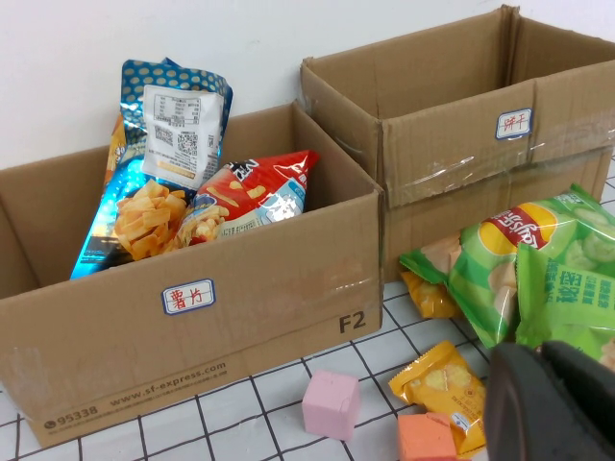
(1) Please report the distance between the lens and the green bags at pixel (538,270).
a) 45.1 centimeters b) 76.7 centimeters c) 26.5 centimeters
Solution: a
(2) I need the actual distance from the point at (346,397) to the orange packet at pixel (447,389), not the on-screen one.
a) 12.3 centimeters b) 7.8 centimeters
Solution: b
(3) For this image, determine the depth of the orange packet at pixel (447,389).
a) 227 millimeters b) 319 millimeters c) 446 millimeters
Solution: c
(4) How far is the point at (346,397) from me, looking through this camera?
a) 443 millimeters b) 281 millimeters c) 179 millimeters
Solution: a
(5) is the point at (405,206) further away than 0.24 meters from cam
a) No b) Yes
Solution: b
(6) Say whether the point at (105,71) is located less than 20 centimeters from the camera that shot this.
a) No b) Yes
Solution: a
